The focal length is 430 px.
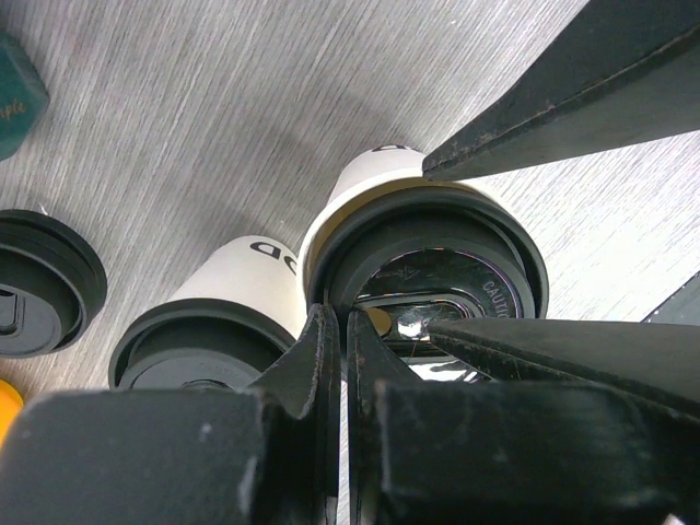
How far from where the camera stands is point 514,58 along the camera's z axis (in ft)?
0.75

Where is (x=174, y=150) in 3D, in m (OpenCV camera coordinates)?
(-0.103, -0.067, 0.249)

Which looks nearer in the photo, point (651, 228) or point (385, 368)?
point (385, 368)

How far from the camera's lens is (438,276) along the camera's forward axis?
0.14 metres

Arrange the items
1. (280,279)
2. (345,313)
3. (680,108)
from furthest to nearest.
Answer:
1. (280,279)
2. (345,313)
3. (680,108)

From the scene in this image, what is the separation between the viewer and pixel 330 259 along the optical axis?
149 millimetres

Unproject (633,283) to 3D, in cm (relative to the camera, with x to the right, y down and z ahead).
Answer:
(19.5, 1.3, 29.2)

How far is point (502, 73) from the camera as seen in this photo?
0.763ft

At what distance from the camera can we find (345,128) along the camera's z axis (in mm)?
244

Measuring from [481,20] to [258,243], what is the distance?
17.2cm

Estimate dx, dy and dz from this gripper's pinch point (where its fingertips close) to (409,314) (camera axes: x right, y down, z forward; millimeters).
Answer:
(24, -1, -1)

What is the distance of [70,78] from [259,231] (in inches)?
5.16

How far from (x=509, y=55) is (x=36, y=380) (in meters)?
0.39

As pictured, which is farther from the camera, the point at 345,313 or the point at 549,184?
the point at 549,184

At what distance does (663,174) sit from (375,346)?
251mm

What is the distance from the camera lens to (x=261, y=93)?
0.24 metres

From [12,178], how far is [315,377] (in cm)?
27.0

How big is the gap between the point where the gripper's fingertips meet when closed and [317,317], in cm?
1.9

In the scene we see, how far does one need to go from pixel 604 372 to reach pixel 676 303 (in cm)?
30.1

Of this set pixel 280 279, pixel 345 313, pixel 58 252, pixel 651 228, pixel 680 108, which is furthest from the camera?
pixel 651 228

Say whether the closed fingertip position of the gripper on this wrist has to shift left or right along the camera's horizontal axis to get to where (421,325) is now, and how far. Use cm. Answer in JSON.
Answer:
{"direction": "right", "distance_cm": 2.8}

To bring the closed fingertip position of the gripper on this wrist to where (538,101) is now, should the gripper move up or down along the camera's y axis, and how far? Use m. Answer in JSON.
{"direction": "up", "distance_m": 0.047}

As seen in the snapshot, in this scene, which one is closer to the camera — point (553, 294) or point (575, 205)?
point (575, 205)

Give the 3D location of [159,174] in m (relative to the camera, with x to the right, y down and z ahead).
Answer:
(-0.115, -0.054, 0.255)

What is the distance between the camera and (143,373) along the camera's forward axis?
0.551 feet

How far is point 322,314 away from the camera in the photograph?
0.442 feet

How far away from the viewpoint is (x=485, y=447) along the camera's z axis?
3.2cm
